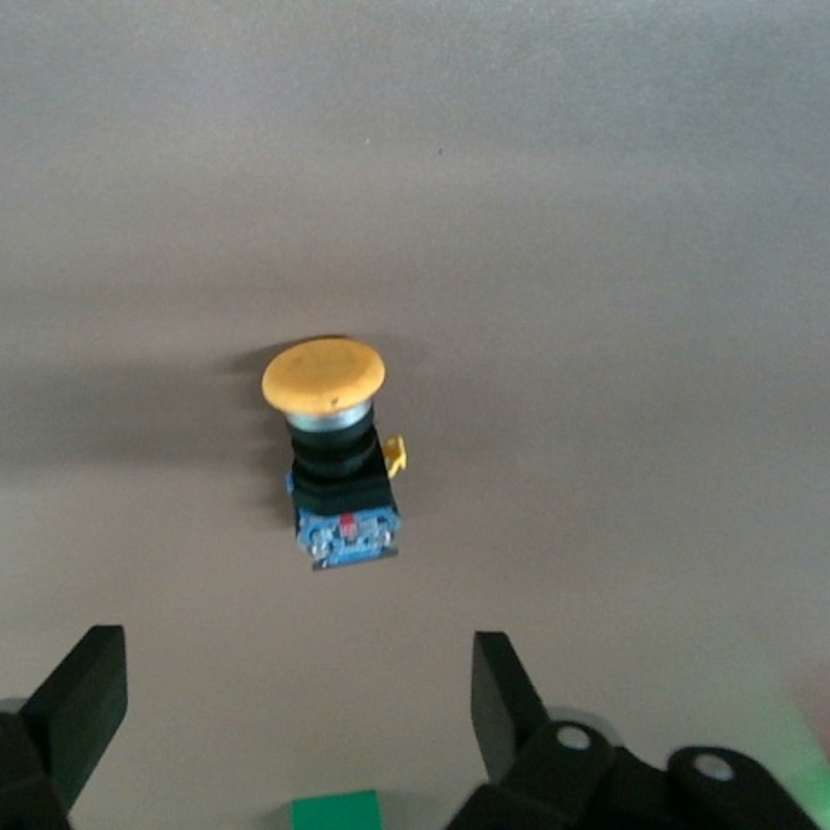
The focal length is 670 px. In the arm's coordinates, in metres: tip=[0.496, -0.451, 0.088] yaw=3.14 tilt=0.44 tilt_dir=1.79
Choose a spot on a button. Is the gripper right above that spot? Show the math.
Button: pixel (338, 453)
Spot straight below the gripper: (284, 487)
Offset right in the picture: about 0.018 m
Offset up in the picture: about 0.019 m
Picture right, in the arm's axes = (cos(yaw), sin(yaw)) = (cos(3.14), sin(3.14)) = (-1.000, 0.002)
Picture up, in the arm's axes = (-sin(yaw), cos(yaw)) = (-0.002, -1.000)
Move = offset right * picture right + offset up * picture up = 0.018 * (-1.000, 0.002) + 0.019 * (-0.002, -1.000) = (-0.018, -0.019) m
Target = tip + move = (0.496, -0.451) + (-0.018, -0.019) = (0.478, -0.470) m
Distance to move = sqrt((-0.018)^2 + (-0.019)^2) = 0.026 m
Lined up (within 0.02 m)? 0.026 >= 0.02, so no
